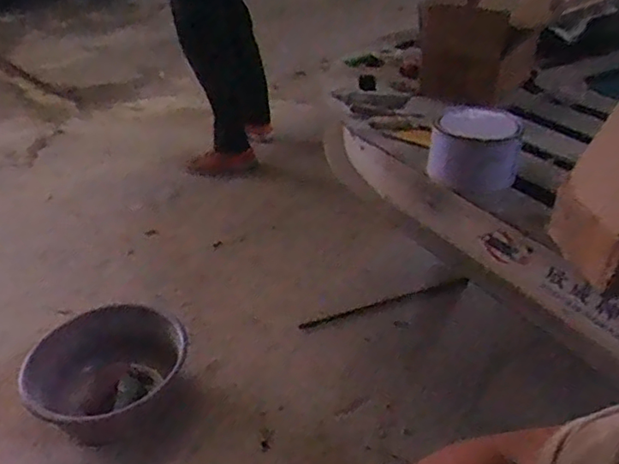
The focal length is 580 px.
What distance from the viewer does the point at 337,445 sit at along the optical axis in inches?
47.25

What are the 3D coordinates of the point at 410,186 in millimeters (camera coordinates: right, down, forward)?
(178, -81, 1038)

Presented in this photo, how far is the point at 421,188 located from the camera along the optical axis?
1009 millimetres

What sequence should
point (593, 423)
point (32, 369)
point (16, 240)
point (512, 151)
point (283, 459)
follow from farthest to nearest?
point (16, 240), point (32, 369), point (283, 459), point (512, 151), point (593, 423)

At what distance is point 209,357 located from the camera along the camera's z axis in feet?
4.625

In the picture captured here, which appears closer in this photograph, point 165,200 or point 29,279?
point 29,279

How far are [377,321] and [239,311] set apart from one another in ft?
1.186

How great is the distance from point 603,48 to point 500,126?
2.260ft

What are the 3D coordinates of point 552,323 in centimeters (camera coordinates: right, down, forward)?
(35.5, 13.3, 87.0)

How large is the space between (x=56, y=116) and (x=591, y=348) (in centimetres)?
251.5

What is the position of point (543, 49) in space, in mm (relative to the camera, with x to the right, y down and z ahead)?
(531, -416, 1353)

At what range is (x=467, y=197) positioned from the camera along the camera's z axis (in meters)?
0.900

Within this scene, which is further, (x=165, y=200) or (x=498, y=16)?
(x=165, y=200)

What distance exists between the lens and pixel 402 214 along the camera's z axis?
1112mm

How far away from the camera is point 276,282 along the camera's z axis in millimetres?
1704

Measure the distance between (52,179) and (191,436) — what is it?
137.0 centimetres

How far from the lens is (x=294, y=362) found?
4.765 feet

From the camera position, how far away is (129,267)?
5.699ft

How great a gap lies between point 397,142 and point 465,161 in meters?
0.193

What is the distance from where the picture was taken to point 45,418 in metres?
1.151

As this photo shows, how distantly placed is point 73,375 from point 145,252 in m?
0.526

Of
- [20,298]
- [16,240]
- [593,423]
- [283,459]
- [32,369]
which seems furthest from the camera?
[16,240]

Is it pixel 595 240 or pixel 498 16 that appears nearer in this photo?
pixel 595 240
